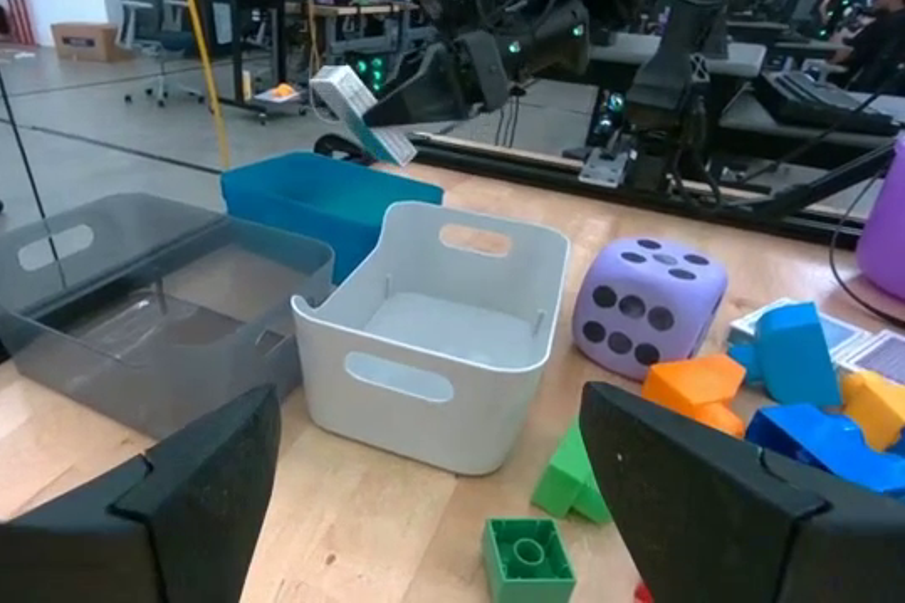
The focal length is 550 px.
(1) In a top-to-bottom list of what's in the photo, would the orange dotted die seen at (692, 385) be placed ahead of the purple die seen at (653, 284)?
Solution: No.
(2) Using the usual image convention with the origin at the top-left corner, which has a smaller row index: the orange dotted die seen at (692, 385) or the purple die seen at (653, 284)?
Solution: The purple die.
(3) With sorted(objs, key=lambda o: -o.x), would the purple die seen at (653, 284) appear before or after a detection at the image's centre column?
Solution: Before.
